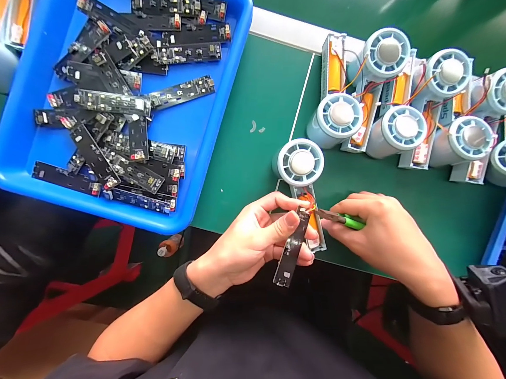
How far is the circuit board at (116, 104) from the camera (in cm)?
28.2
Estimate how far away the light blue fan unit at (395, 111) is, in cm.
30.7
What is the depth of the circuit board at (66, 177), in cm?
28.9
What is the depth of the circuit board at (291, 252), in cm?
25.2
